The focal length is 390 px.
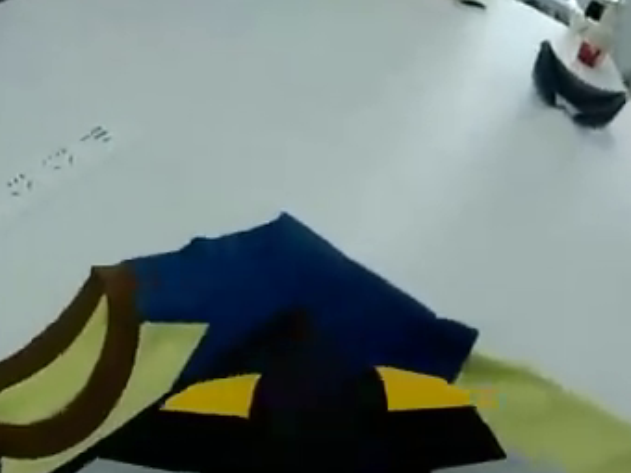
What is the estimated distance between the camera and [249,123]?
13.15 inches

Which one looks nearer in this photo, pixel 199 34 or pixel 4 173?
pixel 4 173

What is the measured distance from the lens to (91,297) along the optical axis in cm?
19.7

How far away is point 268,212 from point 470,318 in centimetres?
15.6

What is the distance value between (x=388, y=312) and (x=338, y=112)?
22.4 cm

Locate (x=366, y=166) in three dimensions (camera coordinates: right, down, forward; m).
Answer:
(0.043, -0.059, 0.325)

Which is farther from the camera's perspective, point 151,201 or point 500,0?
point 500,0

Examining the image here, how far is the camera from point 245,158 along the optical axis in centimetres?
30.4

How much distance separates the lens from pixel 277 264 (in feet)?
0.77

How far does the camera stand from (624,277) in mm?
298

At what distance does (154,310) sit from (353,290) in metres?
0.11

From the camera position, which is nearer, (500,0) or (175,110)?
(175,110)

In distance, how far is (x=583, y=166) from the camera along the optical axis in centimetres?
41.7

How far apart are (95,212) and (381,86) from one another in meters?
0.34

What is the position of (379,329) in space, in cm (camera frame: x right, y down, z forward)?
(3.6, 5.3, 21.7)

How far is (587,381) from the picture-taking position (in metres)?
0.22

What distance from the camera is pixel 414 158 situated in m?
0.35

